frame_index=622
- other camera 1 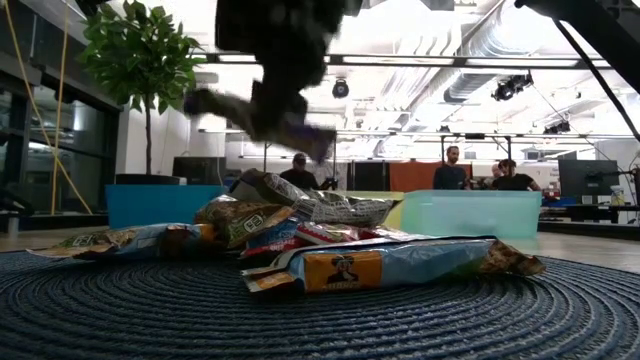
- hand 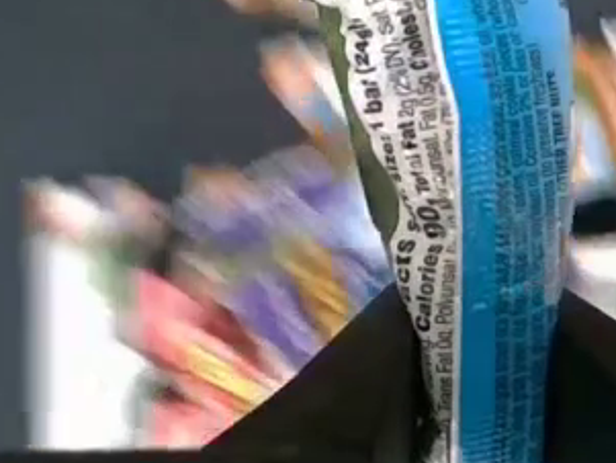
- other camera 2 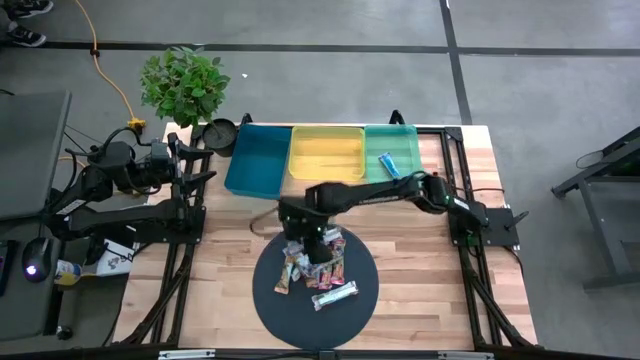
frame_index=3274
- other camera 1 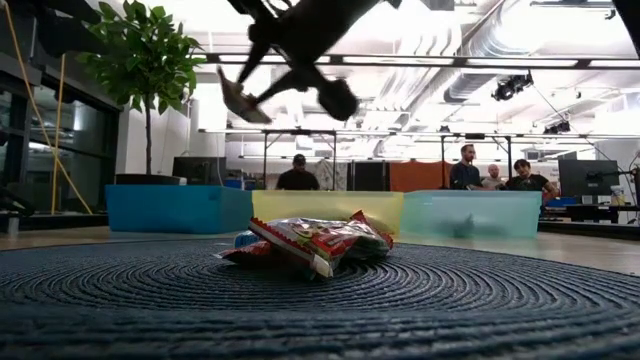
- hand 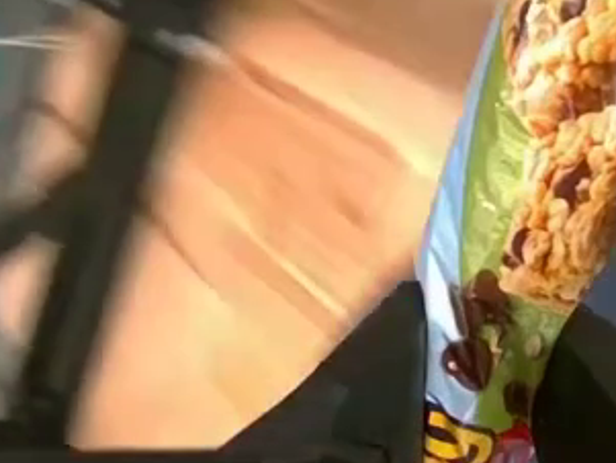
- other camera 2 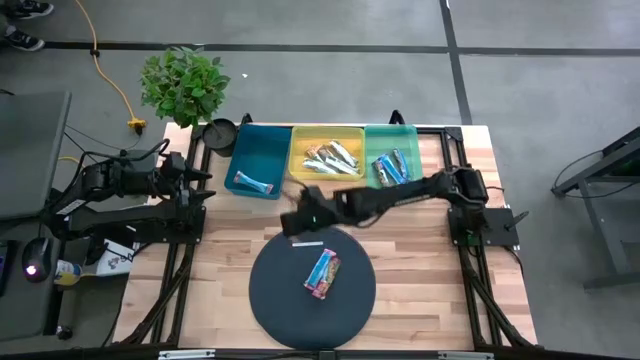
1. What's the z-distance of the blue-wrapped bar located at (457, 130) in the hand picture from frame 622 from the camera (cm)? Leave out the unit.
7.5
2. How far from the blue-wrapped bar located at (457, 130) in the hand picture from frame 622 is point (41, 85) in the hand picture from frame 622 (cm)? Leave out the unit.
22.4
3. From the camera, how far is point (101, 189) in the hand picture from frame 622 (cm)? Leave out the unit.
25.0
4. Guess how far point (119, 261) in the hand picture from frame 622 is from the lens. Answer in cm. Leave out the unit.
24.6
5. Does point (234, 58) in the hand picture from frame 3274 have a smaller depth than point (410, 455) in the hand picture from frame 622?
no
